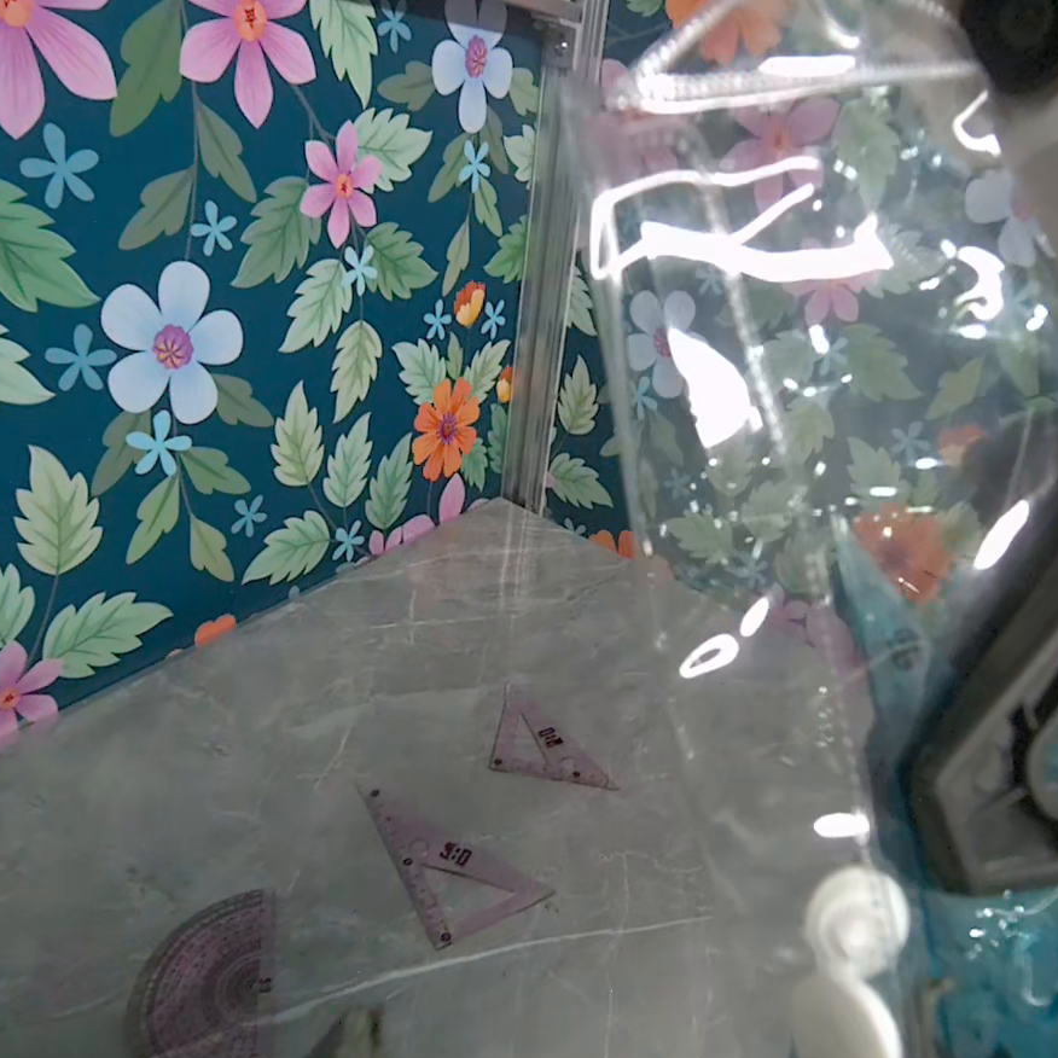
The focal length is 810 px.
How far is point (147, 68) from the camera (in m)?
0.414
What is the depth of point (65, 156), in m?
0.398
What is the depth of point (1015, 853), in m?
0.097
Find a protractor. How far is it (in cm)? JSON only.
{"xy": [208, 1010], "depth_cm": 35.6}
